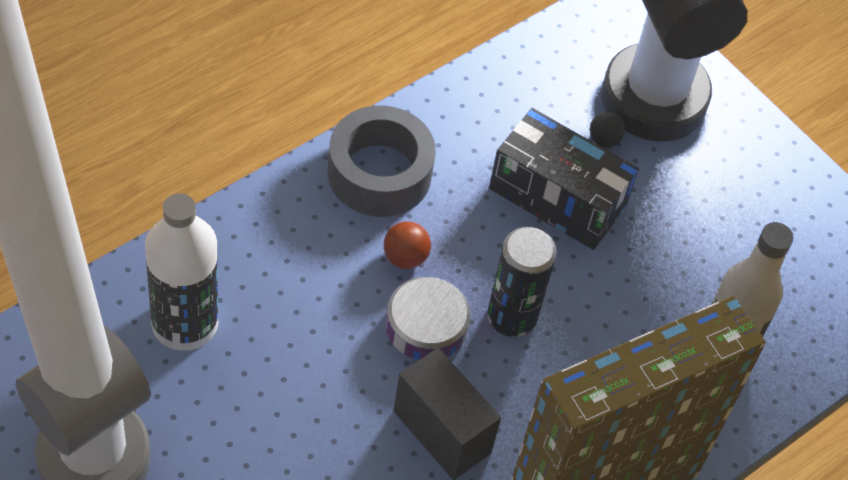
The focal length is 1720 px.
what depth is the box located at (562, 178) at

1.81 m

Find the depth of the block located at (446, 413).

1.64 m

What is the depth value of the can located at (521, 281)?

1.69 m

